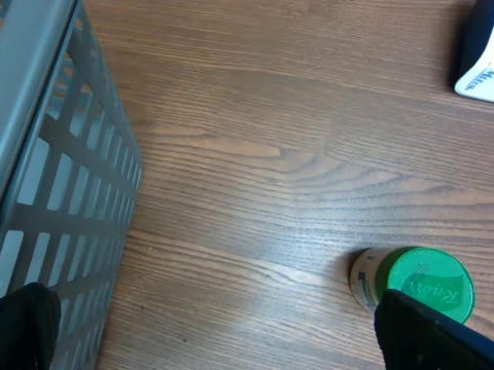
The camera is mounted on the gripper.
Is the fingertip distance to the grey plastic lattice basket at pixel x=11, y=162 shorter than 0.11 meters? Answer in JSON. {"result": true}
